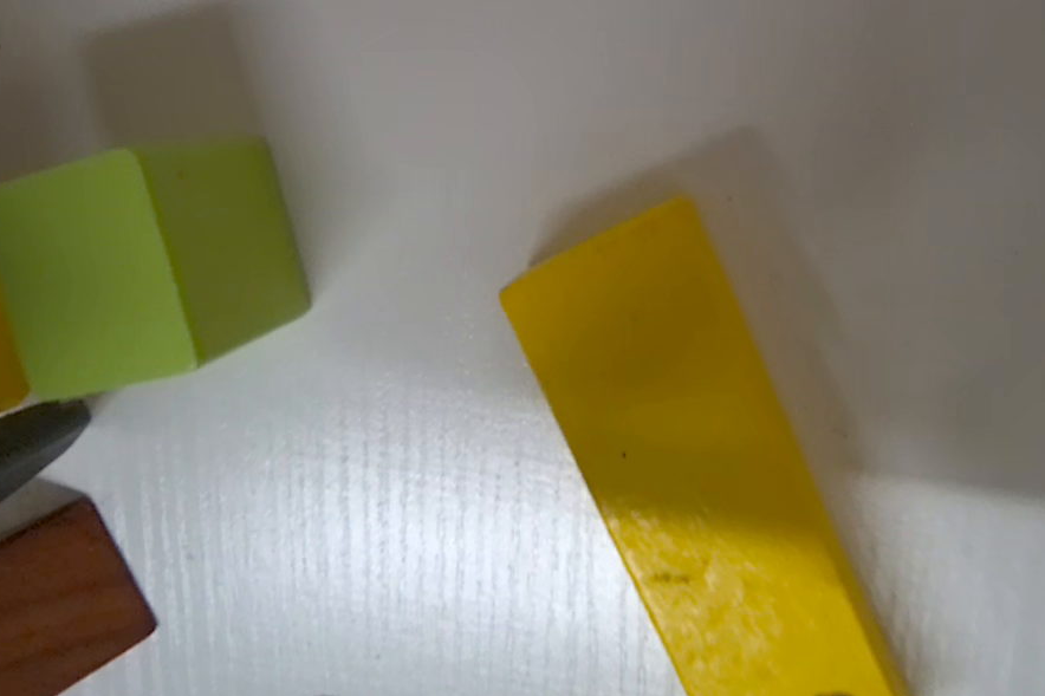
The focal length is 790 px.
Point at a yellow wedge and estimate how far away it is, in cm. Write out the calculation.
Position in the image: (705, 486)
Opposite edges: (628, 571), (818, 482)
Size in pixels = √((818 − 628)² + (571 − 482)²) = 210 px
Real size ≈ 3.0 cm
Depth = focal length × real size ÷ size in pixels = 790 × 3.0 ÷ 210 = 11.3 cm
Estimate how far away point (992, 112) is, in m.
0.113
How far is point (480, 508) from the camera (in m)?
0.141
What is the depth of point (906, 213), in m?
0.118
